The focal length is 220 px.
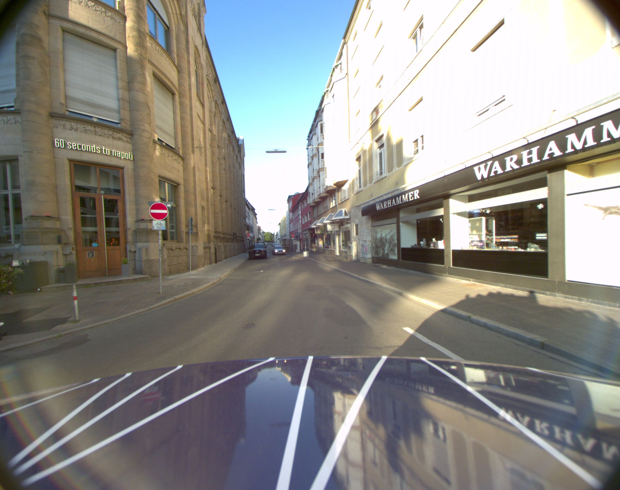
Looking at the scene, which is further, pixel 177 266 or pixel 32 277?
pixel 177 266

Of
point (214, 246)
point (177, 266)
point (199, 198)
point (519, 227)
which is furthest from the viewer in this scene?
point (214, 246)

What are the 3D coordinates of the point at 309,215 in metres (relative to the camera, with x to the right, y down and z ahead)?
(-0.25, -5.18, 35.88)

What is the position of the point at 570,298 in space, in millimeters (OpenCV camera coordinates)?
(5667, 1118, 4752)

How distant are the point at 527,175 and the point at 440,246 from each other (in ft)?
14.1

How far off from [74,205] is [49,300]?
4.33 m

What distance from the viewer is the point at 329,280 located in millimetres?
10115

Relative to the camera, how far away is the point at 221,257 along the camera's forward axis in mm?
21193

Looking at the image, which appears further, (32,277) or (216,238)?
(216,238)

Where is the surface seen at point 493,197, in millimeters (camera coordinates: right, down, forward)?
(8818, -2421, 10525)

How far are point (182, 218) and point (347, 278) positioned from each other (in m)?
10.7

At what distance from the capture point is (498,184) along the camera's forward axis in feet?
19.4

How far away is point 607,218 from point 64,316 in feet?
42.0

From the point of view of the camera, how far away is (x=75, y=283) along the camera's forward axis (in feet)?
28.2

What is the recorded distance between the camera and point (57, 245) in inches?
344

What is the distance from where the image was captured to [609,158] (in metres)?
4.13

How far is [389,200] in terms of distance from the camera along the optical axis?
10.8 metres

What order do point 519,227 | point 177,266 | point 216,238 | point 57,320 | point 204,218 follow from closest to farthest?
1. point 57,320
2. point 519,227
3. point 177,266
4. point 204,218
5. point 216,238

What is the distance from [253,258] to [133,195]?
14.0m

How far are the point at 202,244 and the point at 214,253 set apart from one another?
10.4 ft

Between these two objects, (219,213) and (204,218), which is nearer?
(204,218)

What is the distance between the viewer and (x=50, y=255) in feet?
27.7

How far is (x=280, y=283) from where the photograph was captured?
9.39 meters
